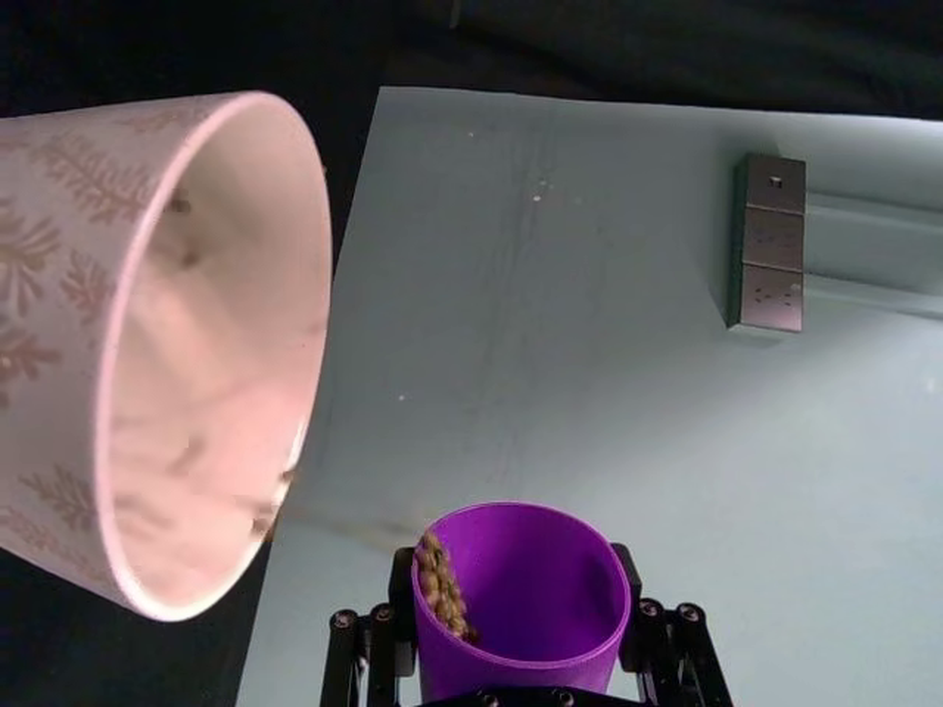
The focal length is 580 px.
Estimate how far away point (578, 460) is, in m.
0.759
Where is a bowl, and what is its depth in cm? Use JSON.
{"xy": [61, 192], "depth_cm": 10.3}
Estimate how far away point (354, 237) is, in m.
0.820
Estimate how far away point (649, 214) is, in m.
0.840
